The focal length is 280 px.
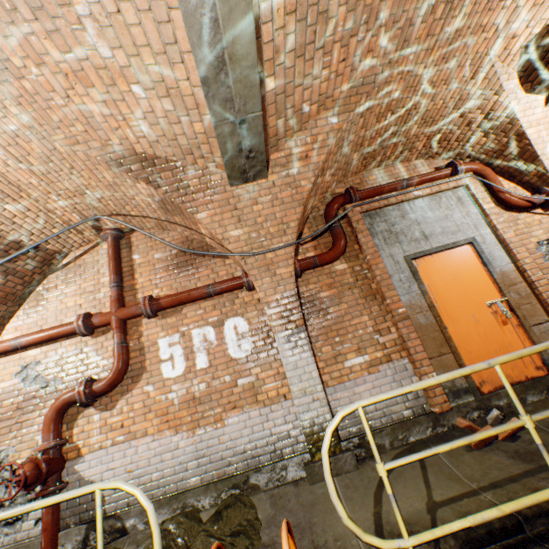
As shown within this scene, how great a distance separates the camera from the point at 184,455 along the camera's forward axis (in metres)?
3.75

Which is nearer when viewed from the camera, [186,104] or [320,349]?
[186,104]

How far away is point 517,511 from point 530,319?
113 inches

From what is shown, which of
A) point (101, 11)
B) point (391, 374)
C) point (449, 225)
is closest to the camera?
point (101, 11)

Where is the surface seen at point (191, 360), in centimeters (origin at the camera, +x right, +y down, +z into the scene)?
(-125, 128, 420)

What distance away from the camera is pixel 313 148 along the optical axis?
3974 mm

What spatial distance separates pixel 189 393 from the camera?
13.2 feet

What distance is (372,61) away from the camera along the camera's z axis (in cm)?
337

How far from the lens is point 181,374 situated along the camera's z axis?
413 centimetres

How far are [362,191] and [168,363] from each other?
428 cm

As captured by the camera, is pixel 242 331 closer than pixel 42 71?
No

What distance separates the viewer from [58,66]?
100 inches

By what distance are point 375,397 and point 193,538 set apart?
272 centimetres

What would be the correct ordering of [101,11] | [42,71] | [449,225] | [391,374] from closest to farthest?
[101,11] < [42,71] < [391,374] < [449,225]

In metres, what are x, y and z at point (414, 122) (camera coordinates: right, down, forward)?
(2.26, -2.46, 4.52)

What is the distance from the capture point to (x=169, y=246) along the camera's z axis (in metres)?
4.92

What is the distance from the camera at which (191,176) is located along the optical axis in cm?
384

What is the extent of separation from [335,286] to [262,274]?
122cm

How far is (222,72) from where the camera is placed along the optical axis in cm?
259

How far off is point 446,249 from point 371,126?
2.32 metres

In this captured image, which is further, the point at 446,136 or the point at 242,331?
the point at 446,136

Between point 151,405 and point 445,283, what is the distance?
15.7 ft

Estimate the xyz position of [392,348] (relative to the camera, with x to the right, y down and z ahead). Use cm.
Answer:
(175, 110, 415)
